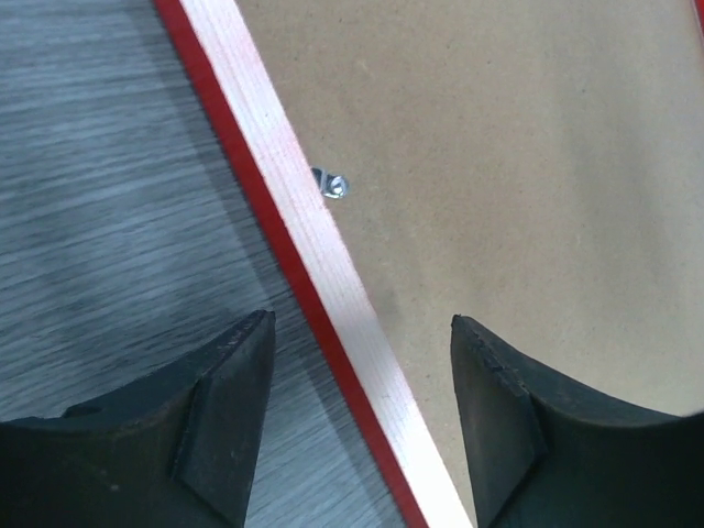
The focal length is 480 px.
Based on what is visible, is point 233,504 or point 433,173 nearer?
point 233,504

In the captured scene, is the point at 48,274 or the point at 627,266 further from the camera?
the point at 627,266

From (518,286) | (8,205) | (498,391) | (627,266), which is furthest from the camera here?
(627,266)

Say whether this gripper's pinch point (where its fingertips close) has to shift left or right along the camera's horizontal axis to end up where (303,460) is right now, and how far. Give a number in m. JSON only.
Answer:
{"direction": "left", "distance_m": 0.020}

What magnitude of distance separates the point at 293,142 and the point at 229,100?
0.02 meters

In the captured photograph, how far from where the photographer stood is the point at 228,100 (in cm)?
13.7

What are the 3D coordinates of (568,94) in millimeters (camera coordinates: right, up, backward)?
(105, 82, -225)

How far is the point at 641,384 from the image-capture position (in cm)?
24.6

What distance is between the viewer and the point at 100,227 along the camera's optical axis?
0.14 meters

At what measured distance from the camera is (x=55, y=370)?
12.9 cm

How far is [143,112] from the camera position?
0.14 m

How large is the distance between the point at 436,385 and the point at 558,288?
0.265 feet

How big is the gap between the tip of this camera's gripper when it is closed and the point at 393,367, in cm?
2.2

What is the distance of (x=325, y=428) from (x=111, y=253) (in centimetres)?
9.0

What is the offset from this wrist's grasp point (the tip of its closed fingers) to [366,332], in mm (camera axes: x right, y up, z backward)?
(2, -4, -6)

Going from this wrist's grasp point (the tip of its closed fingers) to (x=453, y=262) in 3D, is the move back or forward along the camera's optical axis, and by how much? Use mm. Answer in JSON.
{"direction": "forward", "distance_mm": 37}

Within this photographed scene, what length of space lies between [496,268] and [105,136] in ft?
0.49

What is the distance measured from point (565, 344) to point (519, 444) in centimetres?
15.3

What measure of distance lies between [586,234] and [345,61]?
0.472 feet

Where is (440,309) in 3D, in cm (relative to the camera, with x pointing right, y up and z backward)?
(3.4, -1.8, -18.2)

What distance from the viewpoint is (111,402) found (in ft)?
0.26

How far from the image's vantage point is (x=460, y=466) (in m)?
0.18

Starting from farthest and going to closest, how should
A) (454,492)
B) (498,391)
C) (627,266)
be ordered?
(627,266)
(454,492)
(498,391)

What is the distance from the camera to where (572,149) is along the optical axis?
0.23m

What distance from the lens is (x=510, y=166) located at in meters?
0.20

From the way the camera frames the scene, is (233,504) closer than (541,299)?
Yes

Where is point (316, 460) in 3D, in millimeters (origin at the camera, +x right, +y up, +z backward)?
(-12, -68, -165)
